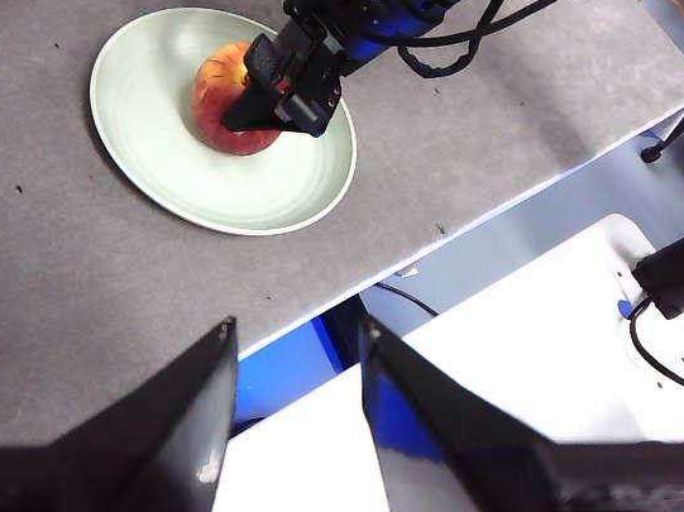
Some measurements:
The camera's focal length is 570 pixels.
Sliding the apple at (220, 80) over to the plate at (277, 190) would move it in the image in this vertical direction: down.
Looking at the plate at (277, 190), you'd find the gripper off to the right in this shot.
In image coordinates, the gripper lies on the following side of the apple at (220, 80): right.
